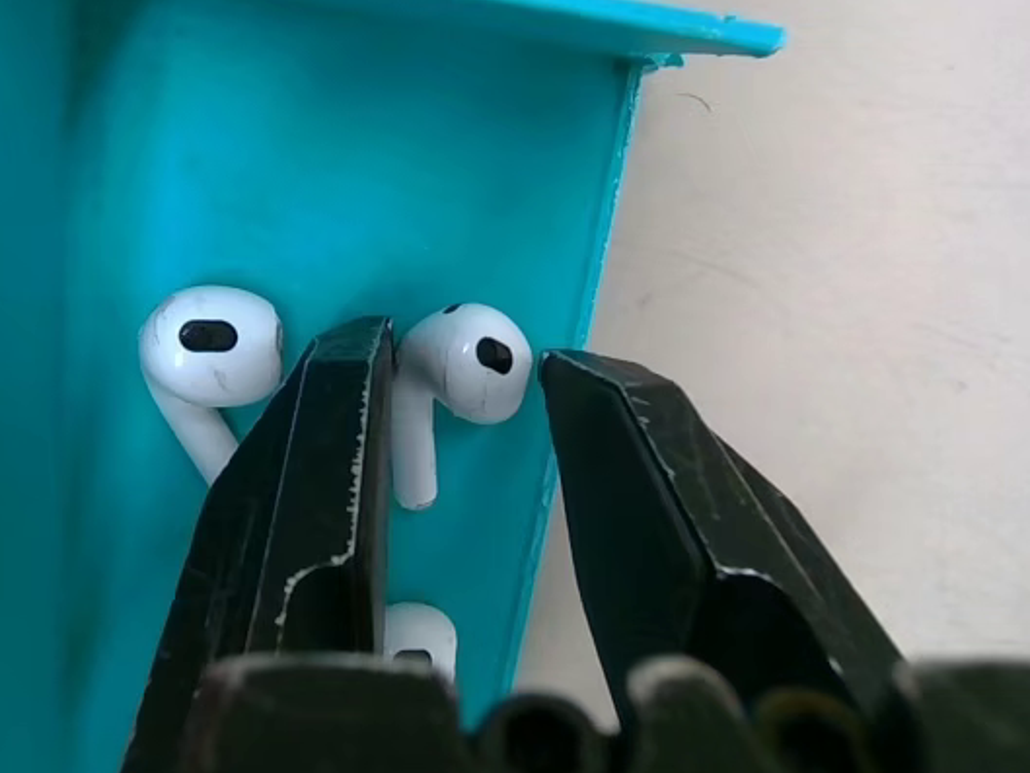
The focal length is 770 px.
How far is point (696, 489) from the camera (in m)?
0.067
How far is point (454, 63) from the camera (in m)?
0.097
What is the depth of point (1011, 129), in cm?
12.0
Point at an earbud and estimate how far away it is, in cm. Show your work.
Position in the image: (211, 343)
Opposite edges: (168, 421), (250, 292)
Size in pixels = sqrt((250 - 168)**2 + (421 - 292)**2) = 153 px
Real size ~ 1.9 cm
Depth = focal length * real size / size in pixels = 770 * 1.9 / 153 = 9.6 cm
